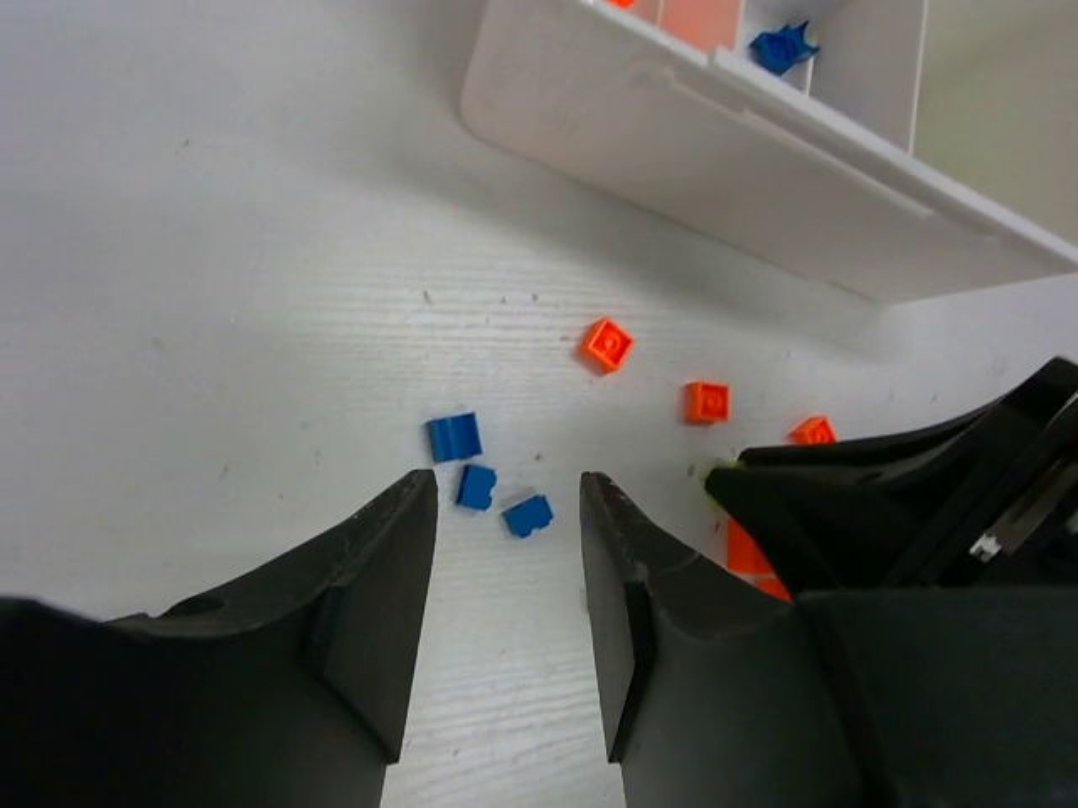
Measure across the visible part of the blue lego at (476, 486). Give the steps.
Physical size ≈ 1.6 cm
Edges: (472, 509), (481, 466)
Apparent size = √((481 - 472)² + (509 - 466)²) = 44 px
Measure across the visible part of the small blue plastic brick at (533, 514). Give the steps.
Physical size ≈ 1.7 cm
Edges: (508, 527), (549, 507)
Apparent size = √((549 - 508)² + (527 - 507)²) = 46 px
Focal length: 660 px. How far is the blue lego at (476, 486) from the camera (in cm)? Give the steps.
Depth = focal length × physical size / apparent size = 660 × 1.6 / 44 = 24.0 cm
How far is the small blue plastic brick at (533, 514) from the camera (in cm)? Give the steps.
Depth = focal length × physical size / apparent size = 660 × 1.7 / 46 = 24.4 cm
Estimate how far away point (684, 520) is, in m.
0.276
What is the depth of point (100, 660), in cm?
4.0
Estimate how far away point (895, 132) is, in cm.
26.2
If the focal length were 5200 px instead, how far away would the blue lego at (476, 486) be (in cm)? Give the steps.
Depth = focal length × physical size / apparent size = 5200 × 1.6 / 44 = 189.1 cm
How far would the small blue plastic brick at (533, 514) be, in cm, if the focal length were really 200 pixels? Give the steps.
Depth = focal length × physical size / apparent size = 200 × 1.7 / 46 = 7.4 cm
